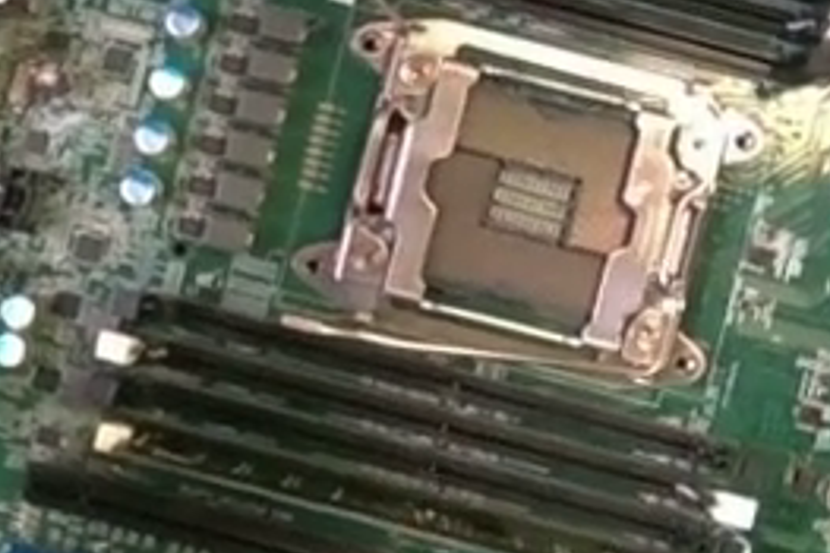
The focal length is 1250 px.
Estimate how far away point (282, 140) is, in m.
0.303
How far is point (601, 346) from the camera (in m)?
0.298
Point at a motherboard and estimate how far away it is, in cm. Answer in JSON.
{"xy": [493, 241], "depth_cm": 30.0}
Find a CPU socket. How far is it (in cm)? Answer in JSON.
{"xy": [534, 178], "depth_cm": 30.1}
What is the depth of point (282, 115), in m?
0.299
